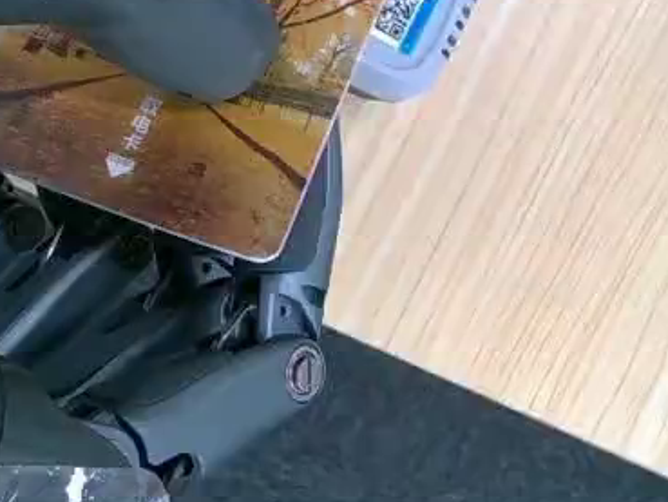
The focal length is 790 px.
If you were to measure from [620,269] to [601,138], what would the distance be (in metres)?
0.042

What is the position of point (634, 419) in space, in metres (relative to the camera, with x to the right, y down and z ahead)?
(0.095, 0.053, 0.266)

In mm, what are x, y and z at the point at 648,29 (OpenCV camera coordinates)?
(90, -64, 231)

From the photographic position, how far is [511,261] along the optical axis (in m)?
0.234

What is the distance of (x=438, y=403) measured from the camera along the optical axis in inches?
46.00

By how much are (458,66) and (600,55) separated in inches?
1.84

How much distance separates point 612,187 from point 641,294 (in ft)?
0.122

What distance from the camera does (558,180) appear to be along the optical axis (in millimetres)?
233

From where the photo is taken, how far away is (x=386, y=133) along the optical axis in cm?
20.8

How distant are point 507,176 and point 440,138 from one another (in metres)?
0.025

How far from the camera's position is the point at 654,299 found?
10.10 inches

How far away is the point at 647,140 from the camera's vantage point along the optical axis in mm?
241

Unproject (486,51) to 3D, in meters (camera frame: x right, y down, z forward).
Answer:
(0.040, -0.054, 0.212)

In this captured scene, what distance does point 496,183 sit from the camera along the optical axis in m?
0.225

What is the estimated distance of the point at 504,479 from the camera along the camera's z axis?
1250mm

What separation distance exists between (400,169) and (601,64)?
0.069m

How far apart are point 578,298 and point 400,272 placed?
0.060m

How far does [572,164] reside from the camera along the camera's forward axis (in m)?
0.233
